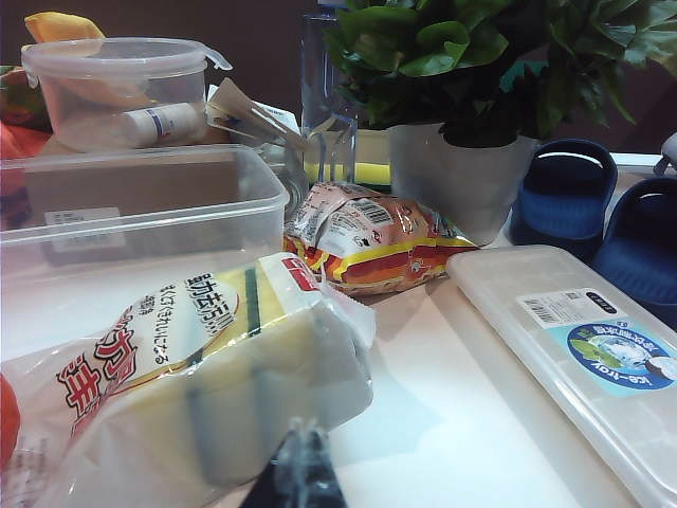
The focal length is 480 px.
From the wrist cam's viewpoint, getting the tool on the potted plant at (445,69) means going up.
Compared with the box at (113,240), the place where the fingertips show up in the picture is lower.
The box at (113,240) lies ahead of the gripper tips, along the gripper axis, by 20 cm.
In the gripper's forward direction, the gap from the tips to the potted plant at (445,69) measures 26 cm.
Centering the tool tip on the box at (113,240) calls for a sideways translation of 14 cm left.
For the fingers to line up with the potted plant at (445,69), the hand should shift 8 cm right.
